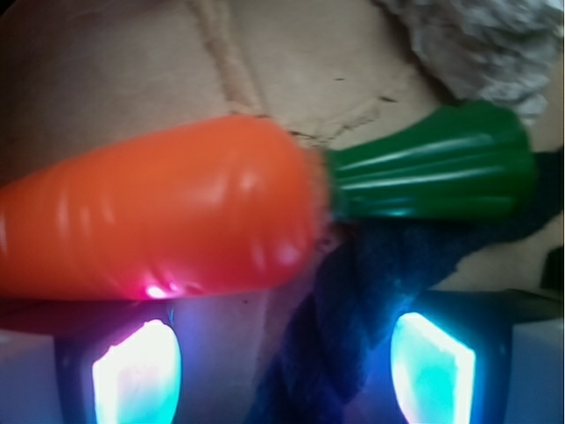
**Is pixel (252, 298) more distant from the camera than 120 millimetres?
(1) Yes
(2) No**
2

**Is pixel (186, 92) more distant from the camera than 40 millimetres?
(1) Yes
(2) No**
1

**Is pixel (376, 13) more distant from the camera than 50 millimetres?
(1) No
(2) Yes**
2

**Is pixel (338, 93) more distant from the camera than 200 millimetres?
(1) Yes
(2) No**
2

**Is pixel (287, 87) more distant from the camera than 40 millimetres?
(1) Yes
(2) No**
1

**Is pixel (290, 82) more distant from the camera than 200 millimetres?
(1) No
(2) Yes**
1

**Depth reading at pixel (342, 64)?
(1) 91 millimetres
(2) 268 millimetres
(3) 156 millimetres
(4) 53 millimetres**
1

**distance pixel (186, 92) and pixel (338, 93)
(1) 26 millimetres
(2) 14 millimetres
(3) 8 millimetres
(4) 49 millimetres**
4

